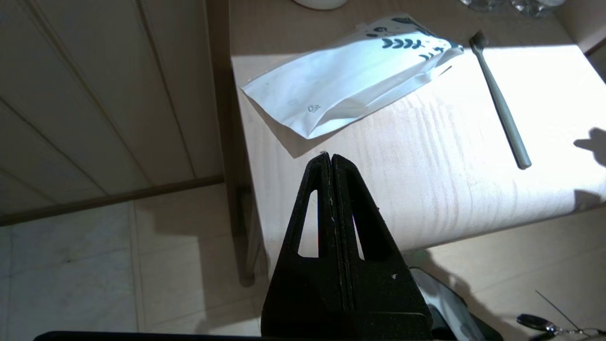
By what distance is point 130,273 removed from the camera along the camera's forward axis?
0.982 metres

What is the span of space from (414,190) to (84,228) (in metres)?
1.115

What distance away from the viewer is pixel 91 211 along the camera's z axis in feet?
3.370

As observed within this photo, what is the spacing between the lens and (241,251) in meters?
1.057

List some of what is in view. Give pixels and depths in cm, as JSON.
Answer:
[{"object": "thin pale toothbrush", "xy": [499, 102], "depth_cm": 33.9}, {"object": "printed bag", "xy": [350, 85], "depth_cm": 29.9}]

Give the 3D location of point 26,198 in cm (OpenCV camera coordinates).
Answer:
(-79.1, 6.6, 85.5)

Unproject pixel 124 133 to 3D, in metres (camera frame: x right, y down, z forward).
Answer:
(-0.419, -0.095, 0.702)

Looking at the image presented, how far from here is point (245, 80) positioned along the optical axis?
0.982 ft

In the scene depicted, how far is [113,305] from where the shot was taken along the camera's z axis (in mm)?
941

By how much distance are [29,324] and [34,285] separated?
108 mm

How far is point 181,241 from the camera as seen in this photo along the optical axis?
3.428ft

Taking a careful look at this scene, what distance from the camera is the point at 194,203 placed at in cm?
109.8

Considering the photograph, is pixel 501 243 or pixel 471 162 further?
pixel 501 243

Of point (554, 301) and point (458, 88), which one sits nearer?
point (458, 88)

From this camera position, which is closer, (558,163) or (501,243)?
(558,163)

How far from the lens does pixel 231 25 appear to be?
1.059 feet

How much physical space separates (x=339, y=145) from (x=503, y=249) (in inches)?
47.48

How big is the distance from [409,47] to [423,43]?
0.061ft
